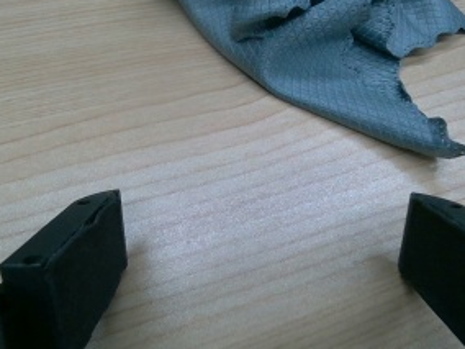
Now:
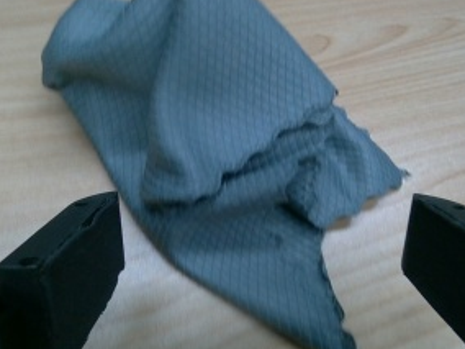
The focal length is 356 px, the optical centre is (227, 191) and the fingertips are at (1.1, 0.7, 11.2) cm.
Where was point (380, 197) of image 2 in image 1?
[452, 40]
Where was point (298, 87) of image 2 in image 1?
out of view
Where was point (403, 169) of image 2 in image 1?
out of view
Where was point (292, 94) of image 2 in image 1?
out of view
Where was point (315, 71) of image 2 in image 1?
out of view
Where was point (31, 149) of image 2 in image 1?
[123, 13]
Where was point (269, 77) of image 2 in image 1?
out of view
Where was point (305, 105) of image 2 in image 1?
out of view
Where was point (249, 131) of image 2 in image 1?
out of view
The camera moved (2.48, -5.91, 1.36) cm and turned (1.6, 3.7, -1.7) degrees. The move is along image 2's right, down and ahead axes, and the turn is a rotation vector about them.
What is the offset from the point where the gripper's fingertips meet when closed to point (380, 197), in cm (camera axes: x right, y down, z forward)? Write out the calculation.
Match in image 1: (452, 40)
Lens distortion: small
With the camera's turn undone = (452, 40) rotated by (-1.6, -3.7, 1.7) degrees = (423, 63)
Shift in y = 63 - 197 = -134 px
Pixels from centre = 63 - 191 = -128 px
Depth = (focal length × move down - pixels from centre × move ahead) / shift = (356 × (-5.91) - (-128) × 1.36) / (-134) = (-2103.96 - (-174.08)) / (-134) = -1929.88 / (-134) = 14.4 cm
Right of the camera = (x - centre x) × depth / focal length = (380 - 227) × 14.4 / 356 = 6.2 cm
Down from the camera = (y - centre y) × depth / focal length = (197 - 191) × 14.4 / 356 = 0.2 cm
Offset = (right, down, depth) - fingertips = (6.2, 0.2, 14.4) - (1.1, 0.7, 11.2) = (5.1, -0.5, 3.2) cm
If I closed now, would that point be between the fingertips? no
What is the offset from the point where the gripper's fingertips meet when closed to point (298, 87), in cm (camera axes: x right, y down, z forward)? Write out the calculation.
Match in image 1: out of view, so can't triangulate
Estimated depth ≈ 12.3 cm
Right of the camera = (x - centre x) × depth / focal length = (298 - 227) × 12.3 / 356 = 2.5 cm
Down from the camera = (y - centre y) × depth / focal length = (87 - 191) × 12.3 / 356 = -3.6 cm
Offset = (right, down, depth) - fingertips = (2.5, -3.6, 12.3) - (1.1, 0.7, 11.2) = (1.4, -4.3, 1.1) cm
If I closed now, would that point be between the fingertips? no
